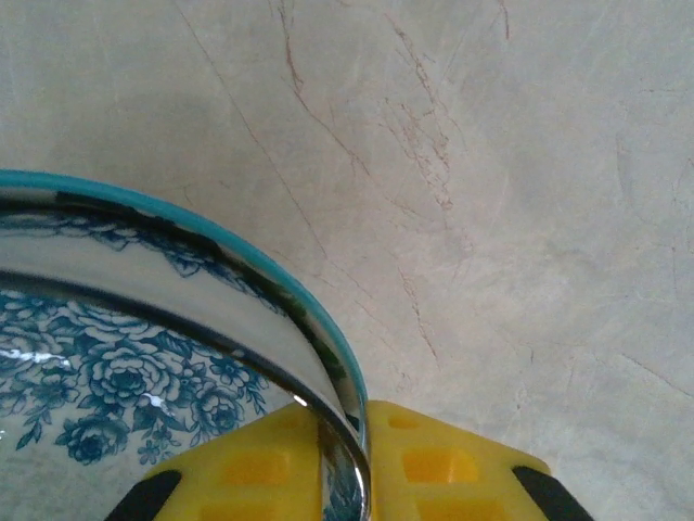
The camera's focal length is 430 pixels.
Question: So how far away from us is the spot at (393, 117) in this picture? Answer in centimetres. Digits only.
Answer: 11.9

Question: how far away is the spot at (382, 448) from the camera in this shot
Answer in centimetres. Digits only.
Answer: 6.8

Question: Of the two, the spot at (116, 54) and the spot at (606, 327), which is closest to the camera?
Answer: spot at (116, 54)

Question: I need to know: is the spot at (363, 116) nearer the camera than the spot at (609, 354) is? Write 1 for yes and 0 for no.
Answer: 1

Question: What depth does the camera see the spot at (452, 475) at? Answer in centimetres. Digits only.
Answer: 7.1

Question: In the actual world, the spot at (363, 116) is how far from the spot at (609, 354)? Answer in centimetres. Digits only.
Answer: 13.9

